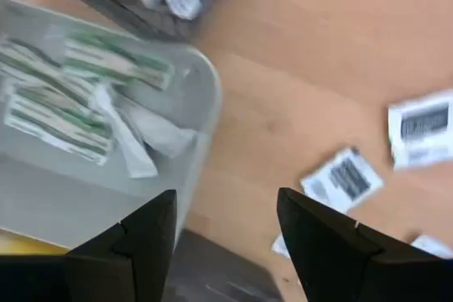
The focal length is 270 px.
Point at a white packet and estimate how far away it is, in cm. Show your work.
Position in the image: (423, 117)
Edge pixels: (421, 97), (430, 164)
Size in the image = √((430 - 421)² + (164 - 97)²) = 68 px
True size ≈ 5.6 cm
Depth = focal length × true size / size in the image = 270 × 5.6 / 68 = 22.2 cm
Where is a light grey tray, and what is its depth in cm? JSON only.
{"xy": [11, 184], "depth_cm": 21.8}
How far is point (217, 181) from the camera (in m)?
0.240
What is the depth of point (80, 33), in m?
0.215
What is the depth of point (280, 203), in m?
0.104
